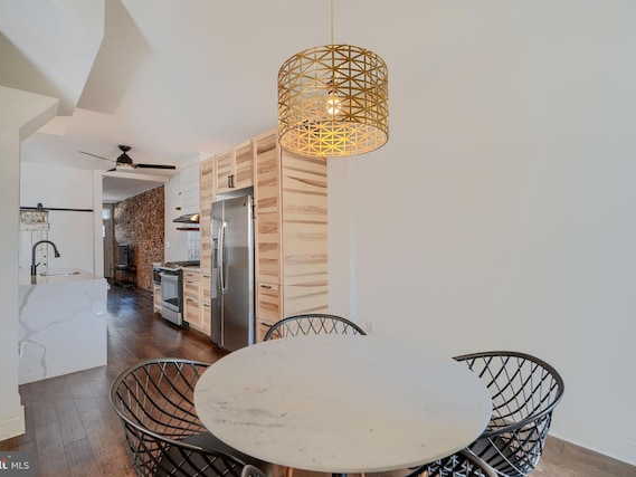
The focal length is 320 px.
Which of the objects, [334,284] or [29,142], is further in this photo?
[29,142]

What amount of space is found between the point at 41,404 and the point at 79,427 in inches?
21.8

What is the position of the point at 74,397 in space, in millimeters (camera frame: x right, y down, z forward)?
(-1913, 1245, 2486)

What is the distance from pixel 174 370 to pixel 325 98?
9.50ft

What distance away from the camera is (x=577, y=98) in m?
1.94

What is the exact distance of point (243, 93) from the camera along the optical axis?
277 centimetres

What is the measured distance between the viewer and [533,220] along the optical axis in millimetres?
2090

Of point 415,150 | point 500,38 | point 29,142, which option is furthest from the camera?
point 29,142

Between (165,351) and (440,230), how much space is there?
3111mm

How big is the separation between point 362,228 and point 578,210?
160 centimetres

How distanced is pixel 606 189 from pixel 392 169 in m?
1.42

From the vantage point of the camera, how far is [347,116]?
1.26m

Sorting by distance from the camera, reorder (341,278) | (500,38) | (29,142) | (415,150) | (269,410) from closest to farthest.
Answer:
1. (269,410)
2. (500,38)
3. (415,150)
4. (341,278)
5. (29,142)

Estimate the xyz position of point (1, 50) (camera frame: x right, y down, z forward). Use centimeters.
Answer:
(-172, -102, 172)

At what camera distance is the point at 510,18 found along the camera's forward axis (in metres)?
1.92

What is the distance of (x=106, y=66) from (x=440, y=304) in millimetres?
3080

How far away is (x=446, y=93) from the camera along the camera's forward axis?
2474 mm

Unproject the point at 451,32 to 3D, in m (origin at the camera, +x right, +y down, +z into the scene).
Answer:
(0.84, -1.30, 2.03)

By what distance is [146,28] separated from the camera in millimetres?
1926

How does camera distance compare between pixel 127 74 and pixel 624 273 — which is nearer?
pixel 624 273

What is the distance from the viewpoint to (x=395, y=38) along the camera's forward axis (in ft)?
6.76

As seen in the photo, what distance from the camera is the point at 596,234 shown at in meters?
1.88

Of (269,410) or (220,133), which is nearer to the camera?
(269,410)
